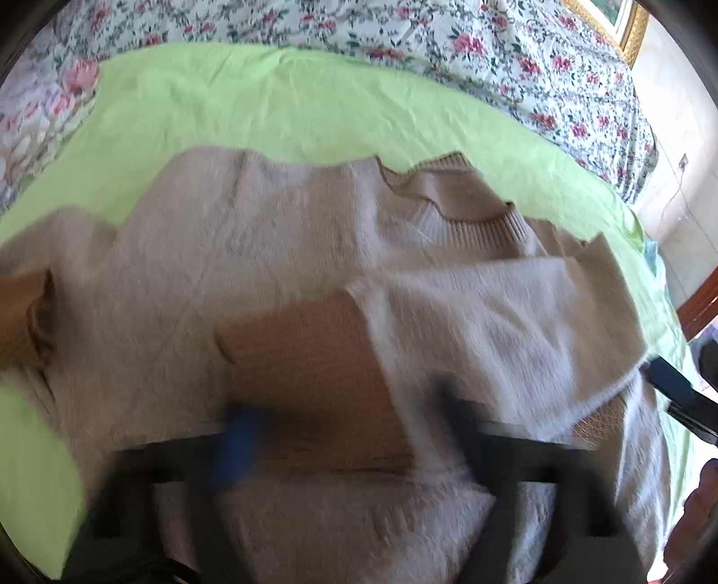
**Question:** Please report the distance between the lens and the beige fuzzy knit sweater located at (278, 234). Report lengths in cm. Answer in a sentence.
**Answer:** The beige fuzzy knit sweater located at (278, 234) sits 15.3 cm from the camera.

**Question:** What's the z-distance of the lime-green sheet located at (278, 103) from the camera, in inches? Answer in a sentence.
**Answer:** The distance between the lens and the lime-green sheet located at (278, 103) is 9.2 in.

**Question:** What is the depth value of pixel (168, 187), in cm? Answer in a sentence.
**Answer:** In this image, the depth of pixel (168, 187) is roughly 11.5 cm.

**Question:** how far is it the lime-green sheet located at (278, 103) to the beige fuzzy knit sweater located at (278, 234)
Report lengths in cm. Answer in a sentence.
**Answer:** Taking depth into account, the lime-green sheet located at (278, 103) and the beige fuzzy knit sweater located at (278, 234) are 19.3 cm apart.

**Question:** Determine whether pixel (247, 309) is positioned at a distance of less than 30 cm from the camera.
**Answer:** yes

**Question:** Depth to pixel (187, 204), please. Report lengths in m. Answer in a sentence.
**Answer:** The depth of pixel (187, 204) is 0.122 m.

